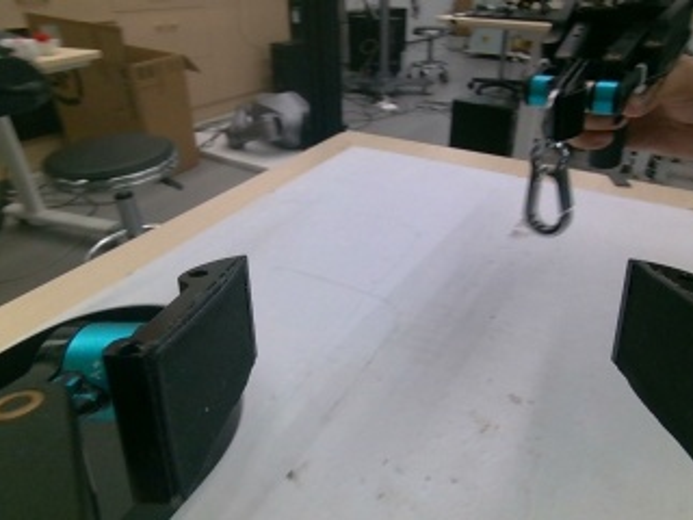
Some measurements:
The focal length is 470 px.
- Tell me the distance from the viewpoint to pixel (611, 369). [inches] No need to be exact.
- around 12 in
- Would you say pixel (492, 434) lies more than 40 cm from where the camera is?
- no
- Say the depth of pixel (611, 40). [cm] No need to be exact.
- around 26 cm
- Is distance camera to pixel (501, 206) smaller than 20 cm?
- no
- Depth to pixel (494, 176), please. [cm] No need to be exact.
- around 61 cm
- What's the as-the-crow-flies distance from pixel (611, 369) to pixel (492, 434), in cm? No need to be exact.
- around 11 cm
